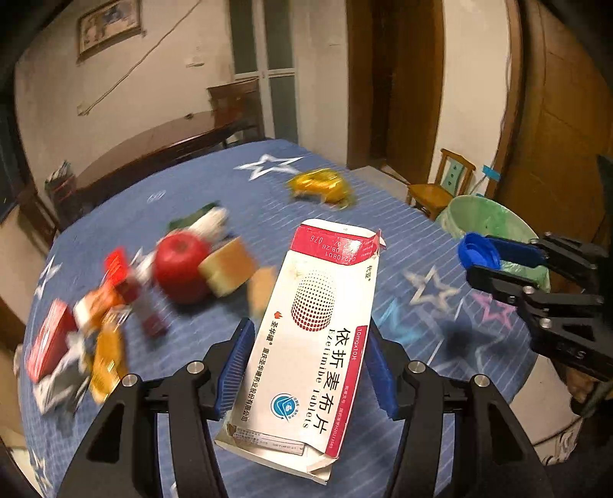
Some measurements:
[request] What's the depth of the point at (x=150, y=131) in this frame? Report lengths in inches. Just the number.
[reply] 49.6
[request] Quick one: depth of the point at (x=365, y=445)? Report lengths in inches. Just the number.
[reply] 5.4
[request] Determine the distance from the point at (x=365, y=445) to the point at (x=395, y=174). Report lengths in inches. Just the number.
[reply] 89.3
